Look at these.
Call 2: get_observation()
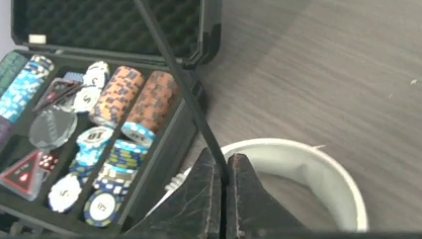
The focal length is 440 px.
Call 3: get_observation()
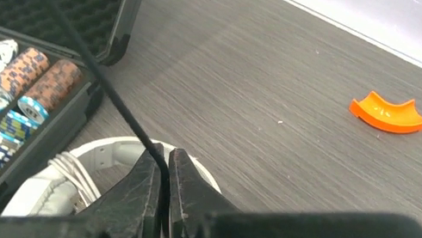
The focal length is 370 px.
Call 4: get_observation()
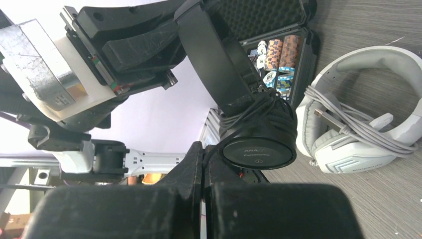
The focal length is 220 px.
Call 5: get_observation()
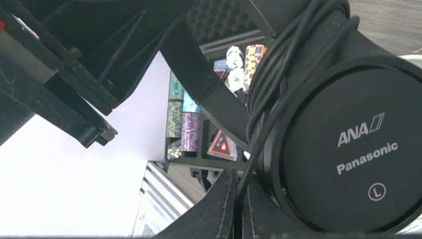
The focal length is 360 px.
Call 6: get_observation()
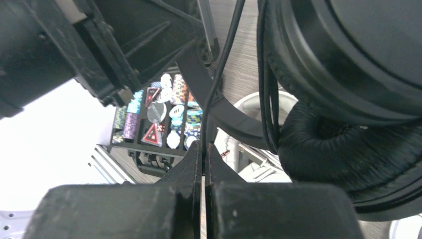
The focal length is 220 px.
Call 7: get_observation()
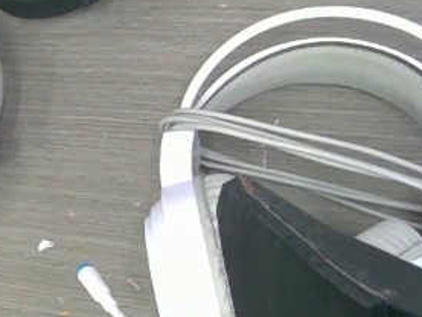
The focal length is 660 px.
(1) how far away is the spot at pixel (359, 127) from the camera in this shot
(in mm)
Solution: The spot at pixel (359, 127) appears at a camera distance of 435 mm.
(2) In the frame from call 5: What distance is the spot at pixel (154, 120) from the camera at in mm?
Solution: The camera is separated from the spot at pixel (154, 120) by 835 mm.
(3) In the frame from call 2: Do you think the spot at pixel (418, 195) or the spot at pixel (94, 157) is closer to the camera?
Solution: For the spot at pixel (418, 195) versus the spot at pixel (94, 157), closer to the camera is the spot at pixel (418, 195).
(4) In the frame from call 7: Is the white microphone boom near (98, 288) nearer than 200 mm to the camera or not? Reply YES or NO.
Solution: NO
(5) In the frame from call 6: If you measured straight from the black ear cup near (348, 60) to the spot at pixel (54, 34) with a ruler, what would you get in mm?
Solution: Measured in 3D, the distance from the black ear cup near (348, 60) to the spot at pixel (54, 34) is 112 mm.
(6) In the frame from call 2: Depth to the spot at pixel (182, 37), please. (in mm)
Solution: Along the camera's viewing axis, the spot at pixel (182, 37) is 514 mm out.
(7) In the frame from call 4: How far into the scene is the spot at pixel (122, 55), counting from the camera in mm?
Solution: The camera is separated from the spot at pixel (122, 55) by 161 mm.
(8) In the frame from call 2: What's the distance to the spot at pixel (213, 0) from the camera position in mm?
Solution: The distance from the camera to the spot at pixel (213, 0) comes out to 484 mm.
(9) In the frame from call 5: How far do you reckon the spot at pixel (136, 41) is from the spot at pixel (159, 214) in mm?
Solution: Straight-line distance, the spot at pixel (136, 41) to the spot at pixel (159, 214): 657 mm.
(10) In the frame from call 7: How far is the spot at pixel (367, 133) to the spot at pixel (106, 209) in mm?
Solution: The real-world distance between the spot at pixel (367, 133) and the spot at pixel (106, 209) is approximately 171 mm.
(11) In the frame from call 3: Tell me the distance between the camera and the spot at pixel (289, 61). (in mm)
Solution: The range from the camera to the spot at pixel (289, 61) is 536 mm.
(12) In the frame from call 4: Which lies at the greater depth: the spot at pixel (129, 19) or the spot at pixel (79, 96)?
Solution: Comparing the spot at pixel (79, 96) and the spot at pixel (129, 19), the more distant object is the spot at pixel (129, 19).
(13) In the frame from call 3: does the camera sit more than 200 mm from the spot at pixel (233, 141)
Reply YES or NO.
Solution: YES
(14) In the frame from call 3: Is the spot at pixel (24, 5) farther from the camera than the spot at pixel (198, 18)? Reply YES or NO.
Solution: NO
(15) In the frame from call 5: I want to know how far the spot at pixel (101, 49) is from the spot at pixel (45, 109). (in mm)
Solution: The distance from the spot at pixel (101, 49) to the spot at pixel (45, 109) is 45 mm.
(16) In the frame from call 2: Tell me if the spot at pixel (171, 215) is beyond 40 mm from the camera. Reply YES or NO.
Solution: YES
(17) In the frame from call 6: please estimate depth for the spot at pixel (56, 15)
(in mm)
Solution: From the lens, the spot at pixel (56, 15) is about 92 mm away.
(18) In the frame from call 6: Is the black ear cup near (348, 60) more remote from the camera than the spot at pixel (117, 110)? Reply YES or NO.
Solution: NO
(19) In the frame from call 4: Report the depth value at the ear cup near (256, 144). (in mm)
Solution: In camera coordinates, the ear cup near (256, 144) has a depth of 167 mm.
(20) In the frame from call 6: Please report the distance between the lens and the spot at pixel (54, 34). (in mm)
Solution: In camera coordinates, the spot at pixel (54, 34) has a depth of 93 mm.
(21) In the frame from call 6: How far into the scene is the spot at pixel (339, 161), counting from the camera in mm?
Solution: The spot at pixel (339, 161) has a depth from the camera of 79 mm.
